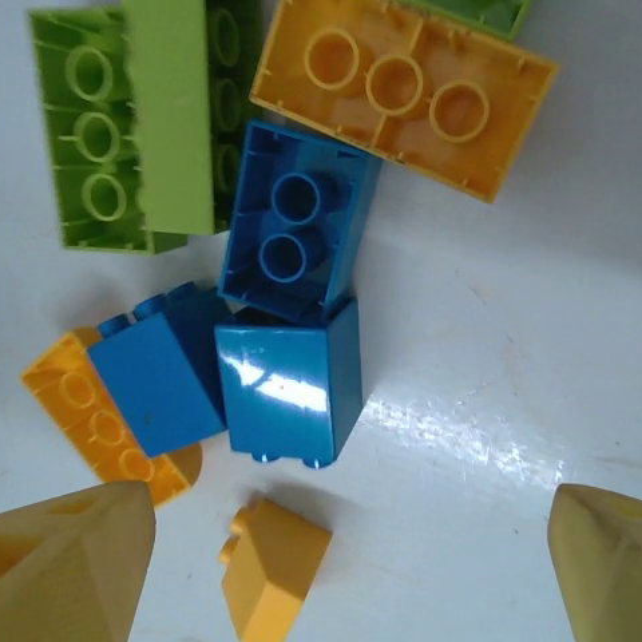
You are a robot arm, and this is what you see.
If a banner gradually covered the image from the bottom up, which of the blue bricks or the small yellow brick @ (274,570) would be hidden first?

the small yellow brick

Rotate this image 180 degrees: would the blue bricks then appear higher than the small yellow brick @ (274,570)?

no

